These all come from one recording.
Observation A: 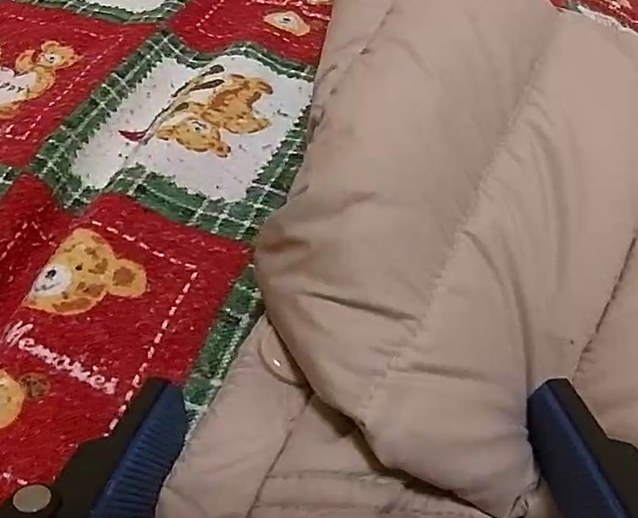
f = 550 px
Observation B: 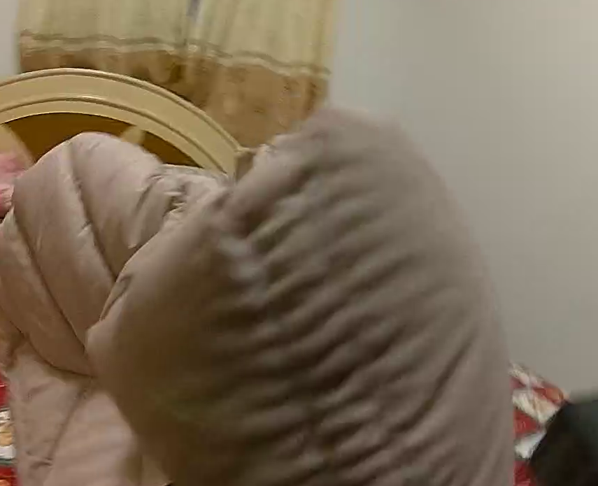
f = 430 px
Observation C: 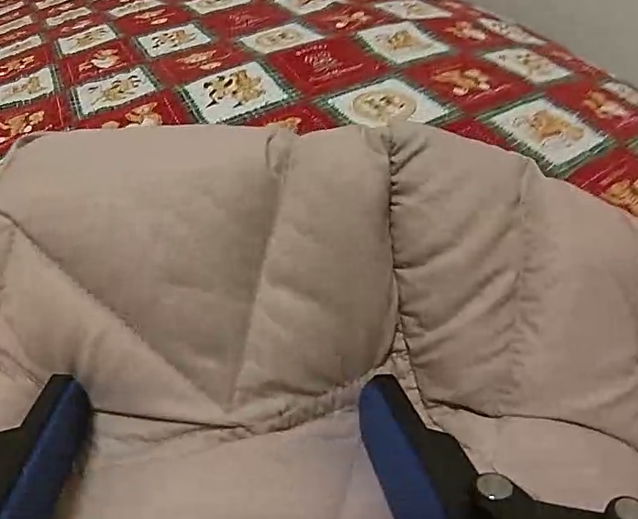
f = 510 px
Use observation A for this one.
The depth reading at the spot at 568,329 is 4.5 inches.
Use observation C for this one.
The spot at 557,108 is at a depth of 16.2 inches.
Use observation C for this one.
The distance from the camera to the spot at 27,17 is 29.4 inches.
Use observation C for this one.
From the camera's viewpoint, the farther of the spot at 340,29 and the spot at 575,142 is the spot at 340,29.
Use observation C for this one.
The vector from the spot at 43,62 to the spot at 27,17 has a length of 13.3 inches.
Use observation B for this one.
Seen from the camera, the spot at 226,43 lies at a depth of 69.3 inches.
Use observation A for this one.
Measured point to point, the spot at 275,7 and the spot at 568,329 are 8.0 inches apart.
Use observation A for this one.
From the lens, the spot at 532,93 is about 5.3 inches away.
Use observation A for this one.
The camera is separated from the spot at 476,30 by 5.3 inches.
